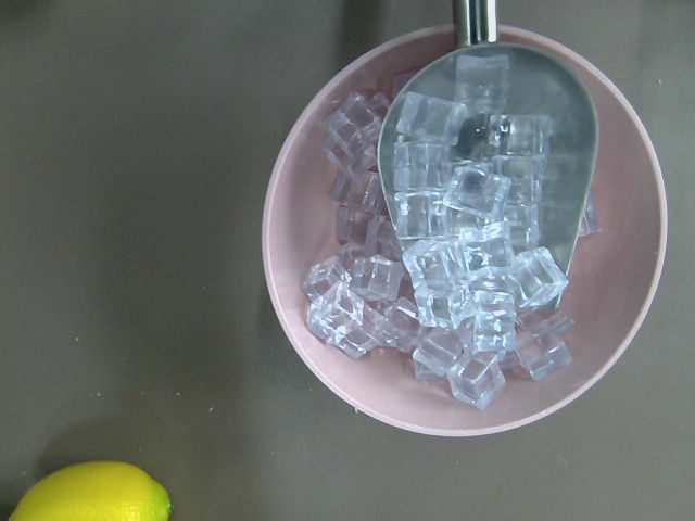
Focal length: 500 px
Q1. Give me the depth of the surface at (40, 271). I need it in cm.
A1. 32.0 centimeters

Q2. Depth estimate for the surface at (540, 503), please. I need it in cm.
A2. 37.4 centimeters

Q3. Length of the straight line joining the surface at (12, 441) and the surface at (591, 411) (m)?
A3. 0.403 meters

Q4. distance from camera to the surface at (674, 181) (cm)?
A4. 35.5 centimeters

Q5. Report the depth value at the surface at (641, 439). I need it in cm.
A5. 37.5 centimeters

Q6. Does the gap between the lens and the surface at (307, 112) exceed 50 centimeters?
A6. no

